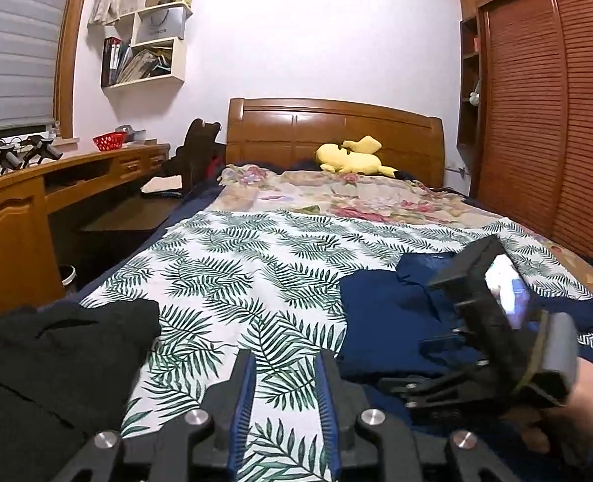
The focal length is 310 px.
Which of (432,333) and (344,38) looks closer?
(432,333)

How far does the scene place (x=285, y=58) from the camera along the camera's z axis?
183.3cm

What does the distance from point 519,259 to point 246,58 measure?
77.20 inches

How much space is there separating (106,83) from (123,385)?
83.33 inches

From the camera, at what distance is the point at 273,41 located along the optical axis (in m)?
1.783

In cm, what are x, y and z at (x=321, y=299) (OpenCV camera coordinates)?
(4.2, 9.7, 50.5)

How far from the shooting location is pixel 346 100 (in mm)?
1942

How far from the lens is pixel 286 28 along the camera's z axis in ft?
5.757

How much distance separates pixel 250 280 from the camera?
0.545m

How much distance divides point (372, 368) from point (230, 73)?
82.28 inches

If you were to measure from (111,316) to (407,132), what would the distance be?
2.085 m

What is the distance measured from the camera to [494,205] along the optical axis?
4.965 ft

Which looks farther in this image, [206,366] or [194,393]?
[206,366]

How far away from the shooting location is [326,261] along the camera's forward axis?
671 millimetres

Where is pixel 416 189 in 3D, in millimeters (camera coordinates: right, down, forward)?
(697, -316, 1667)

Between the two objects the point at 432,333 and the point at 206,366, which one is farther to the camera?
the point at 432,333

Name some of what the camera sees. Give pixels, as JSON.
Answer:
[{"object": "black garment", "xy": [22, 377]}]

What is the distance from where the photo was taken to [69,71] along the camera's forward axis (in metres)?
1.192
